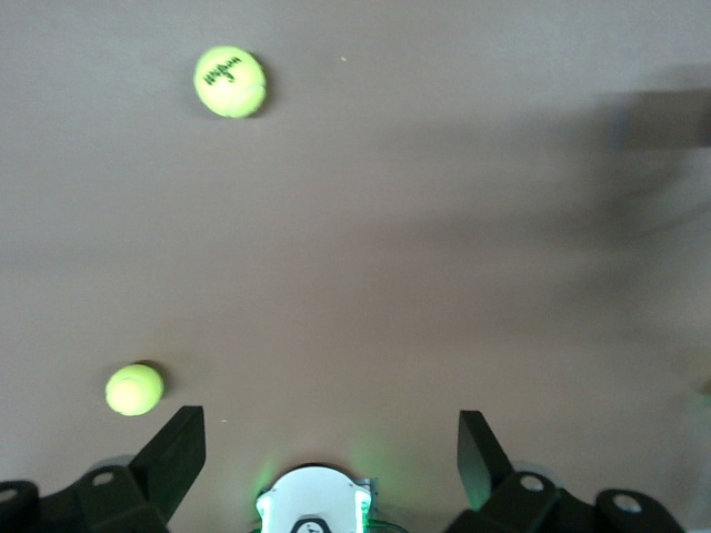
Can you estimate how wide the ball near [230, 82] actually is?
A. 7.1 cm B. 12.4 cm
A
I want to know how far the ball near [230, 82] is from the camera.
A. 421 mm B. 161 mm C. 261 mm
A
